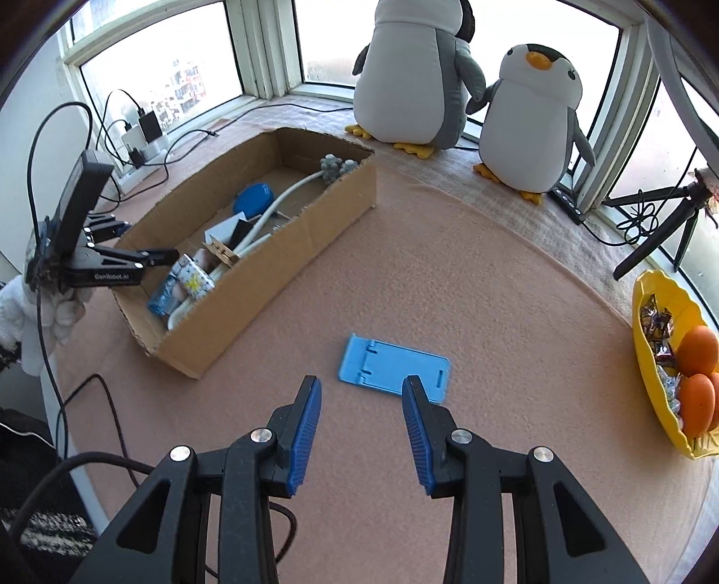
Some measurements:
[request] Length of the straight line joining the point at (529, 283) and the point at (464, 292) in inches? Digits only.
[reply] 2.9
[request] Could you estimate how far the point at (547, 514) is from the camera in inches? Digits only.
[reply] 1.7
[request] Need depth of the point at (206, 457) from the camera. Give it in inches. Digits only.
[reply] 2.7
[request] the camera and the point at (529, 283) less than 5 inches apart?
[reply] no
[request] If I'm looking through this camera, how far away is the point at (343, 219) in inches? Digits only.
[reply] 9.7
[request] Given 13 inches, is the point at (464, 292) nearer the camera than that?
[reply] yes
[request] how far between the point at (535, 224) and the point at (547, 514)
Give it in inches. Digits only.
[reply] 12.9
